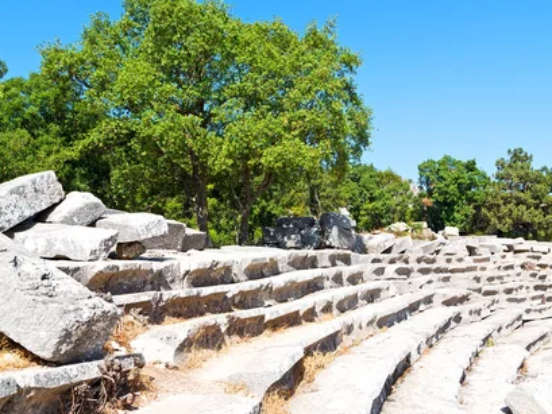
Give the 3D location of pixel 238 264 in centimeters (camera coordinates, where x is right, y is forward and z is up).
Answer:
(-47, 720, -73)

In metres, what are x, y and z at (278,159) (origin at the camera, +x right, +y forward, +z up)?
(0.07, 14.86, 1.21)

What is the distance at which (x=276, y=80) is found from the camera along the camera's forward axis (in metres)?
16.4

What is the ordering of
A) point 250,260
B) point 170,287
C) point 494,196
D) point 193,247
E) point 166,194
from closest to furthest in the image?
point 170,287 → point 250,260 → point 193,247 → point 166,194 → point 494,196

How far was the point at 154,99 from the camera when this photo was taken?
51.6 ft

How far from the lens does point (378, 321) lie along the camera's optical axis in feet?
26.7

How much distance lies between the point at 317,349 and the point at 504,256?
15555mm

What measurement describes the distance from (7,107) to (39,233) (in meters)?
20.0

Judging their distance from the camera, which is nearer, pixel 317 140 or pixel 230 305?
pixel 230 305

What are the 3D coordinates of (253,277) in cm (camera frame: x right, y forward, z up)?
(-31, 769, -94)

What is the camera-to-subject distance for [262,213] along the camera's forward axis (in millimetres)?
28233

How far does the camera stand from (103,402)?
3567 mm

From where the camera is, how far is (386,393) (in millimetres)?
5494

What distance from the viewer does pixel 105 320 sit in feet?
12.2

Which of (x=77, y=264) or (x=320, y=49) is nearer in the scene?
(x=77, y=264)

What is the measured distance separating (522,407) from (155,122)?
12.3 meters

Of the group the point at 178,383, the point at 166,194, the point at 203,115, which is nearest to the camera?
the point at 178,383

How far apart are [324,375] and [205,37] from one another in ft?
41.2

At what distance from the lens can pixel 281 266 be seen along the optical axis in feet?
28.6

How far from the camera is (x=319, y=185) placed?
2919 centimetres

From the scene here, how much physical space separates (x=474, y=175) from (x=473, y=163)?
2.21 metres

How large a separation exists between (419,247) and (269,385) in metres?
14.6

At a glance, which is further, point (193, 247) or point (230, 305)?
point (193, 247)
